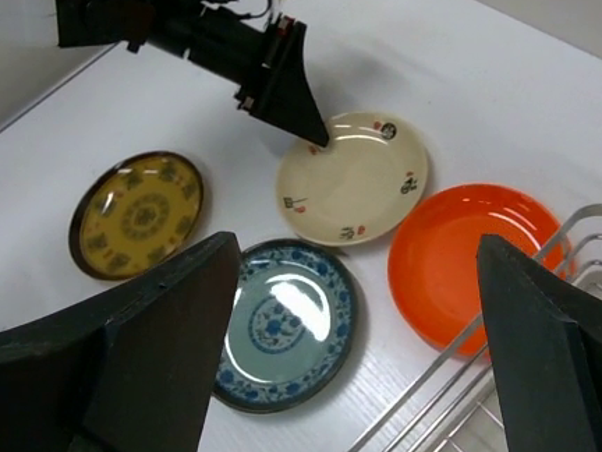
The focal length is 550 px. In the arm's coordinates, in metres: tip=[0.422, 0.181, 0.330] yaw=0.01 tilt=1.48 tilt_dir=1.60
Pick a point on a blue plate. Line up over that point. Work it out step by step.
Blue plate: pixel (289, 336)
Where the gripper would land: (453, 439)
Offset right in the picture ≈ -0.133 m
Offset up in the picture ≈ 0.084 m
Picture right, in the arm's axes = (cos(yaw), sin(yaw)) = (cos(0.01), sin(0.01)) = (1.000, 0.010)
Picture up, in the arm's axes = (-sin(yaw), cos(yaw)) = (-0.010, 1.000)
Move = offset right × picture right + offset up × picture up = -0.133 × (1.000, 0.010) + 0.084 × (-0.010, 1.000) = (-0.134, 0.083) m
Target = tip + move = (0.422, 0.181) + (-0.134, 0.083) = (0.288, 0.264) m
Length of the move = √((-0.134)² + 0.083²) = 0.158 m
Lined up already (within 0.02 m)? 0.158 ≥ 0.02, so no
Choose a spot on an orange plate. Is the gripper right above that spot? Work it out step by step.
Orange plate: pixel (431, 269)
Where the gripper would land: (453, 439)
Offset right in the picture ≈ -0.009 m
Offset up in the picture ≈ 0.134 m
Picture right, in the arm's axes = (cos(yaw), sin(yaw)) = (cos(0.01), sin(0.01)) = (1.000, 0.010)
Picture up, in the arm's axes = (-sin(yaw), cos(yaw)) = (-0.010, 1.000)
Move = offset right × picture right + offset up × picture up = -0.009 × (1.000, 0.010) + 0.134 × (-0.010, 1.000) = (-0.010, 0.134) m
Target = tip + move = (0.422, 0.181) + (-0.010, 0.134) = (0.412, 0.315) m
Length of the move = √((-0.010)² + 0.134²) = 0.134 m
Lined up (within 0.02 m)? 0.134 ≥ 0.02, so no
